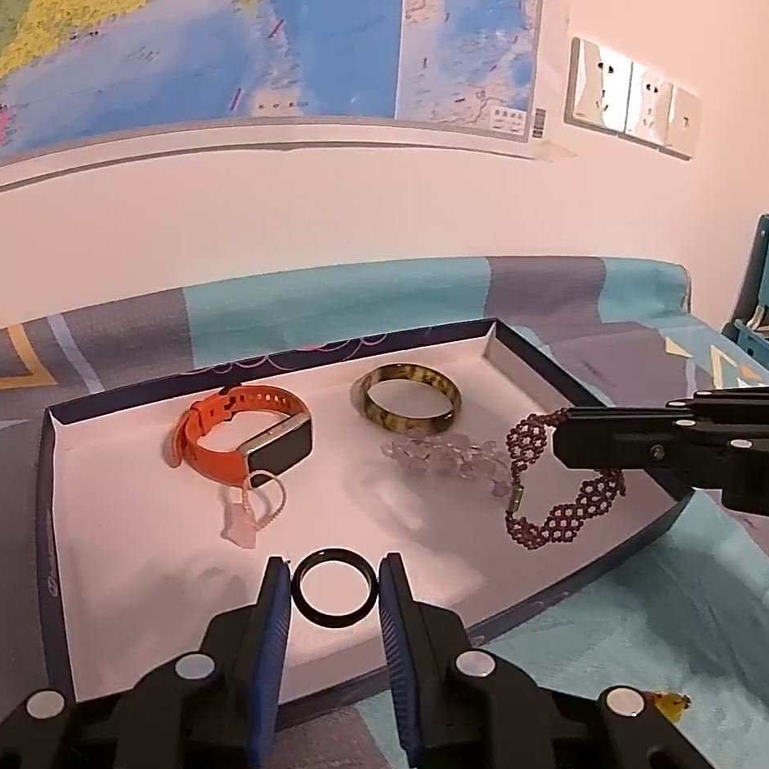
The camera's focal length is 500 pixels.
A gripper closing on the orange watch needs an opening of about 72 mm.
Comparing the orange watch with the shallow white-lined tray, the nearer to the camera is the shallow white-lined tray.
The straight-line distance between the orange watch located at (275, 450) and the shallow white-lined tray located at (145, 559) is 80 mm.
